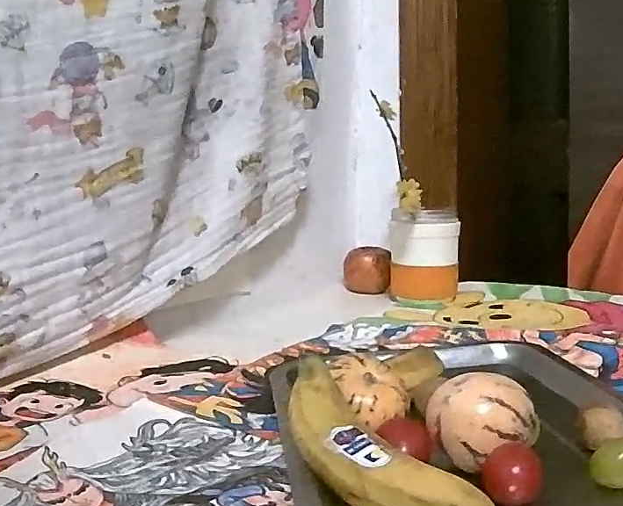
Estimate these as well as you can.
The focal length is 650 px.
Q1. Compare the depth of the point at <24, 410> and the point at <425, 47>; which is closer to the camera? Answer in JSON.
A1. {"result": "point at <24, 410>"}

Q2. At what distance from the camera does the point at <146, 393> appear? In m, please. Answer in JSON.
A2. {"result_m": 0.464}

Q3. Which is farther from the spot the photo was taken from, the point at <540, 25> or the point at <109, 451>? Answer in JSON.
A3. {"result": "point at <540, 25>"}

Q4. Do you think the point at <163, 276> or the point at <272, 190> is closer to the camera? Answer in JSON.
A4. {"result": "point at <163, 276>"}

Q5. Report the point-to-point distance between the point at <146, 393> and the point at <24, 410>. In m, please. Answer in JSON.
A5. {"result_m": 0.092}

